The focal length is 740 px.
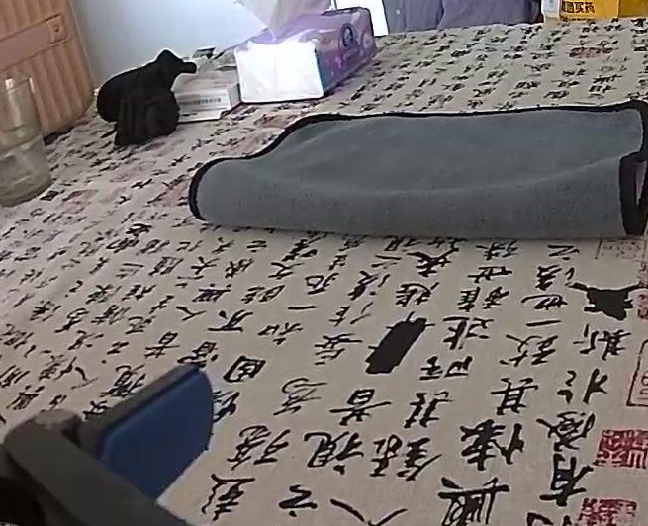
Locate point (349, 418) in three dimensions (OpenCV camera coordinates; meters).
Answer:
(0.010, 0.067, 0.313)

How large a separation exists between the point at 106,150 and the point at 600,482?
0.65 metres

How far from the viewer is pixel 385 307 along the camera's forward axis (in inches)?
14.97

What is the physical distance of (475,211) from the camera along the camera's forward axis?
1.336 feet

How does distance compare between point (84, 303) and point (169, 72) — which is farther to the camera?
point (169, 72)

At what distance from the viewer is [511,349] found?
1.061ft

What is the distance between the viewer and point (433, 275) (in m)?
0.40

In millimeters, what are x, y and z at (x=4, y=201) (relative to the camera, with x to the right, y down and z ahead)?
(-325, -55, 692)

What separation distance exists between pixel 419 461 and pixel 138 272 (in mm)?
273

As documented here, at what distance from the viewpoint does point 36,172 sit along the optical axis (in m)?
0.69

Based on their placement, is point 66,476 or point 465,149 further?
point 465,149

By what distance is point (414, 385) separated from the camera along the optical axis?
32.2 centimetres

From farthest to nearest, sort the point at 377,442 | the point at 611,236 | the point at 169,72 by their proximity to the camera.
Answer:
the point at 169,72 > the point at 611,236 > the point at 377,442

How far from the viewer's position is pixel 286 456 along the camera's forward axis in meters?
0.30

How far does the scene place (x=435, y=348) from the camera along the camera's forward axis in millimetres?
340

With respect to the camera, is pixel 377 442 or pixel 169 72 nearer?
pixel 377 442

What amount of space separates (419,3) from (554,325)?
107.9 cm

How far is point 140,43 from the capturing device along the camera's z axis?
12.589 feet

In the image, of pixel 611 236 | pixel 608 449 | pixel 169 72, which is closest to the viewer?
pixel 608 449

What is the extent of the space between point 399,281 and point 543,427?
0.14 meters

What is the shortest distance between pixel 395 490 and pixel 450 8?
1.12 m

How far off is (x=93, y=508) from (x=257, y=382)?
0.930ft

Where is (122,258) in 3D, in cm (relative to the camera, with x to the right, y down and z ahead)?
(-14.6, -0.1, 51.6)
